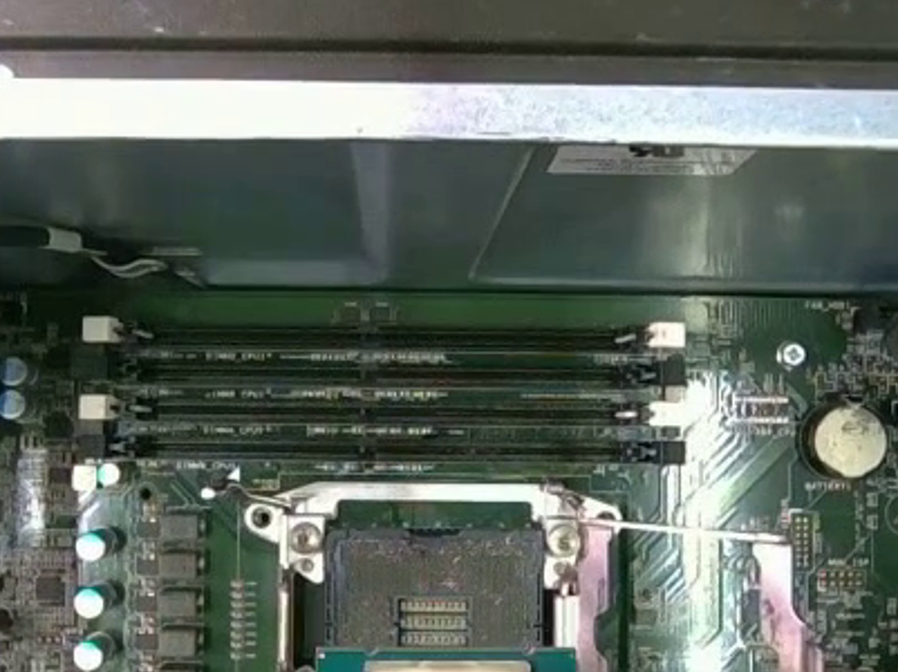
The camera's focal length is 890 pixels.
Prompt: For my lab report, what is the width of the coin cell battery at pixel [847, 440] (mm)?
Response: approx. 23 mm

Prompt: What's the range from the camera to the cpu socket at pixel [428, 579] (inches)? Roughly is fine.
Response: approx. 10 in

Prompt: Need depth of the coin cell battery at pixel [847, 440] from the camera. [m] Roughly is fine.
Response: approx. 0.24 m

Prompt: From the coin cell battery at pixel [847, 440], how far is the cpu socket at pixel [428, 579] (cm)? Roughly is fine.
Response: approx. 12 cm

